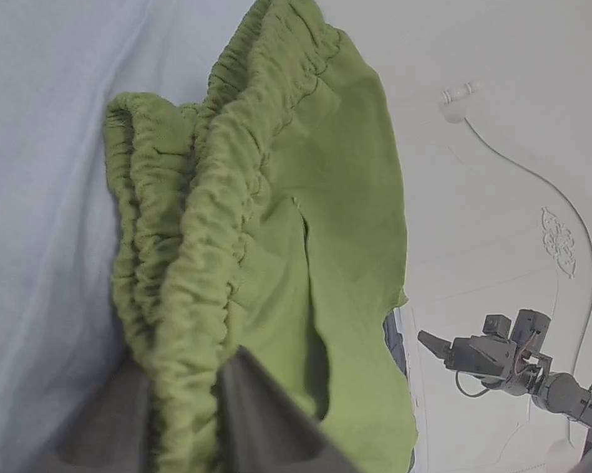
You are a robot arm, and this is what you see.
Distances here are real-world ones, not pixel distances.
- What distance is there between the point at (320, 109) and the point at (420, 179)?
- 1.19m
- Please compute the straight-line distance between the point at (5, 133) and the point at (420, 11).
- 1.91m
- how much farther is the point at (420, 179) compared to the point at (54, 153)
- 1.16m
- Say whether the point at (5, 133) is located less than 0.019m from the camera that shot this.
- nope
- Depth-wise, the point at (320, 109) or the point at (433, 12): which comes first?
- the point at (320, 109)
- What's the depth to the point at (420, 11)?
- 1.44m
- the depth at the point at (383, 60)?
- 1.58m
